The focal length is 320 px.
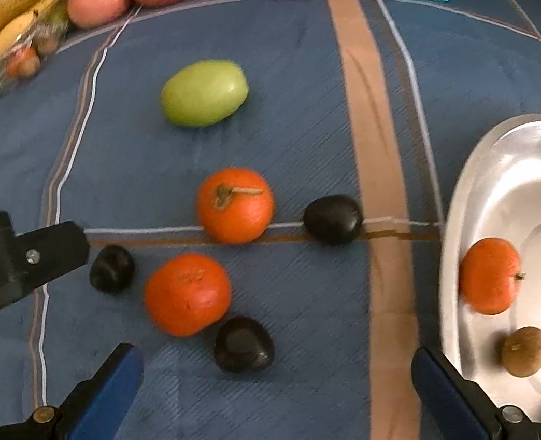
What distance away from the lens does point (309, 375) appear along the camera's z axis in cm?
13.2

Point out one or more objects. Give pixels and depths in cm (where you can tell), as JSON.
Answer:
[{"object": "green fruit", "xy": [204, 92], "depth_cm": 16.2}, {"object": "clear tray", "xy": [2, 24]}]

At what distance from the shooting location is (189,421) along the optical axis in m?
0.129

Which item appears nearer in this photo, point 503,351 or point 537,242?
point 503,351

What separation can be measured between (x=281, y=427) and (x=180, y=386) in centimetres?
5.3

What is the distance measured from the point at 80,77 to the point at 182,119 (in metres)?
0.154

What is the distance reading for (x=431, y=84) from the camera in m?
0.179

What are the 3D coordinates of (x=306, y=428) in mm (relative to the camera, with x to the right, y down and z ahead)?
(17, 95, 123)

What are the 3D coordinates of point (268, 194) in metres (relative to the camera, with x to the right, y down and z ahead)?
(-0.001, -0.012, 0.145)

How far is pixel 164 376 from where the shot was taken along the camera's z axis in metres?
0.138

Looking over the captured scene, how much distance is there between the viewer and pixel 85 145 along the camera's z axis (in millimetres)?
198

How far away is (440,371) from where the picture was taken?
0.078 metres

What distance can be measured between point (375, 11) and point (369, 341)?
0.250 m

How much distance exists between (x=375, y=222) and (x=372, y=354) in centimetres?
6.4

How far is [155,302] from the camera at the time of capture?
0.124 meters

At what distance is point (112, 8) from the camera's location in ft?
0.811

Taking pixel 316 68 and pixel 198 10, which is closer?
pixel 316 68

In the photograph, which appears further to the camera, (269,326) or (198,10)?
(198,10)
